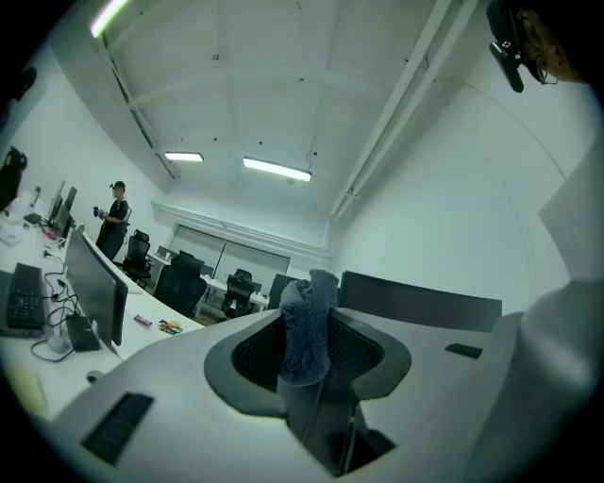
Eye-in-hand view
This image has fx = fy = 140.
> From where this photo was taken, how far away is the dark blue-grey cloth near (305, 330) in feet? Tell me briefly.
It's 0.3 feet away.
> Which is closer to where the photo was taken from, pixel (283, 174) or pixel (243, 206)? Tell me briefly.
Pixel (283, 174) is closest.
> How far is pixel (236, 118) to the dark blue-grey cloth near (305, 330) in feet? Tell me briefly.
Close to 10.1 feet.
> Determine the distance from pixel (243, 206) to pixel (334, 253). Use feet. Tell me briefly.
I'd say 8.2 feet.
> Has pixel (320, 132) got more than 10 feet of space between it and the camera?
no
